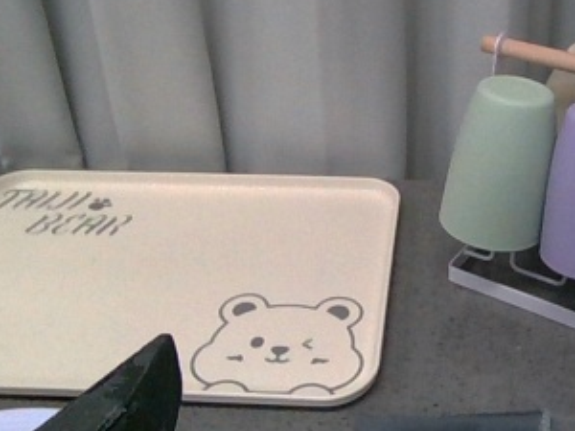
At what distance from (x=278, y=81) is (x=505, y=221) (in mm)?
277

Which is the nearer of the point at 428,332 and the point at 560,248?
the point at 560,248

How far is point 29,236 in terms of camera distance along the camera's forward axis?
700 mm

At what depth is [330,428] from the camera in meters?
0.482

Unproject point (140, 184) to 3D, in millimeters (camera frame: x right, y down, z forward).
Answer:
(-136, -30, 758)

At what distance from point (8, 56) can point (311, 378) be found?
0.424 meters

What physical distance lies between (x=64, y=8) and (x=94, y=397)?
2.268 ft

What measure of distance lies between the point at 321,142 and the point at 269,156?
5.9 centimetres

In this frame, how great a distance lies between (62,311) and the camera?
2.000 feet

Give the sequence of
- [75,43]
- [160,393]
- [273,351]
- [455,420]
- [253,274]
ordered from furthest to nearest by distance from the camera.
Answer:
1. [75,43]
2. [253,274]
3. [273,351]
4. [455,420]
5. [160,393]

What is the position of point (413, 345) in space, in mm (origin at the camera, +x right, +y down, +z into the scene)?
(89, 92, 537)

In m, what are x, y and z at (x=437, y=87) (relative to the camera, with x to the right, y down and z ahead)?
(0.140, -0.120, 0.697)

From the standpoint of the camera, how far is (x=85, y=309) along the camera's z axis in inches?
23.96

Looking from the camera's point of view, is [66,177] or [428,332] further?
[66,177]

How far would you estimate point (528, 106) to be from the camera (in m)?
0.477

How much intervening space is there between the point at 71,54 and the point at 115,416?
0.709 metres

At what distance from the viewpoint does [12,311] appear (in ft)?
2.022

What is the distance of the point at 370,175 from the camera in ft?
2.430

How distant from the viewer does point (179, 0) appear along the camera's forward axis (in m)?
0.677

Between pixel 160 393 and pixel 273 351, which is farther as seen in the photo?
pixel 273 351

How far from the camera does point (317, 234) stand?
66.4 cm

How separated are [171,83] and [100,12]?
85mm

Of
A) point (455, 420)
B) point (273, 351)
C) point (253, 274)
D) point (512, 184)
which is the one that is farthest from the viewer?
point (253, 274)
